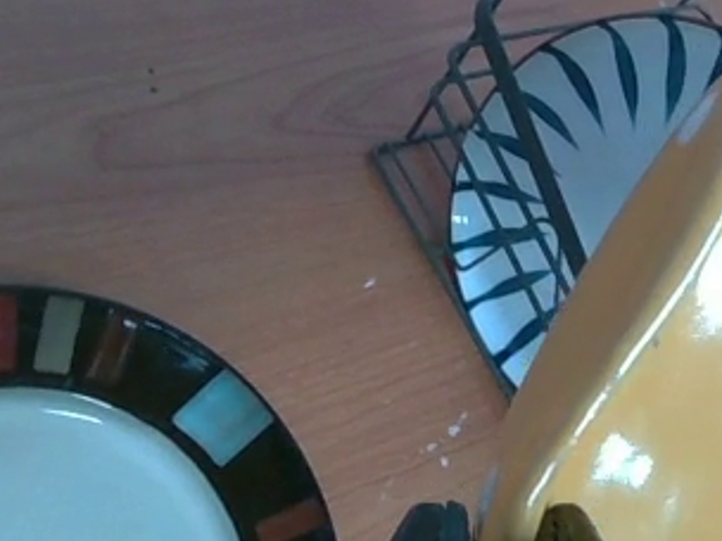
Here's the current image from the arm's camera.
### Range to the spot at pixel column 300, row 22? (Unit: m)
Around 0.485 meters

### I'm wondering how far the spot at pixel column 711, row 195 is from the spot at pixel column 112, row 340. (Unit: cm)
Around 28.5 centimeters

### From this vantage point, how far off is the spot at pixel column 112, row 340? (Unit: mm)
Around 346 millimeters

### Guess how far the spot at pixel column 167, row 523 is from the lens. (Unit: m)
Around 0.346 meters

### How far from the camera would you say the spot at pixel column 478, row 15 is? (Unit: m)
Around 0.380 meters

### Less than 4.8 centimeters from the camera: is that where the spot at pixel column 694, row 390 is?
No

